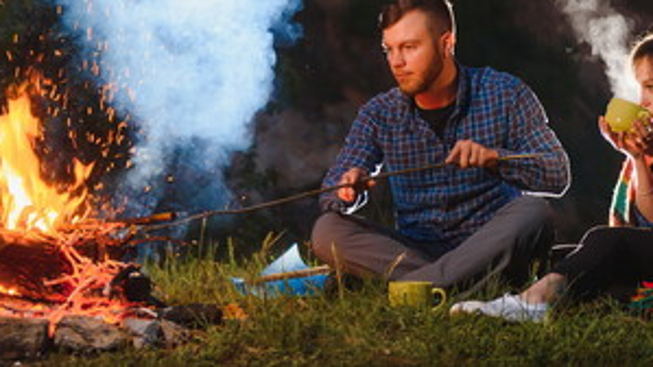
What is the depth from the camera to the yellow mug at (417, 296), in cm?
566.8
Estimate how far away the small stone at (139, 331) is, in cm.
519.1
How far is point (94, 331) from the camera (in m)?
5.152
